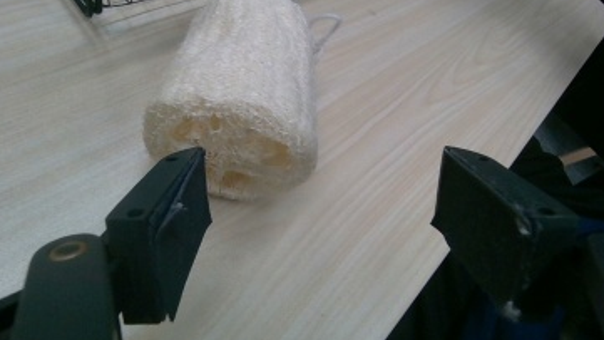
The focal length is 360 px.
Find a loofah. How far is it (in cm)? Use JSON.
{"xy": [238, 92], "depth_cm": 12.5}
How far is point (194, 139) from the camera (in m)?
0.135
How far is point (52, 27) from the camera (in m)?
0.176
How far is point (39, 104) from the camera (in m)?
0.159
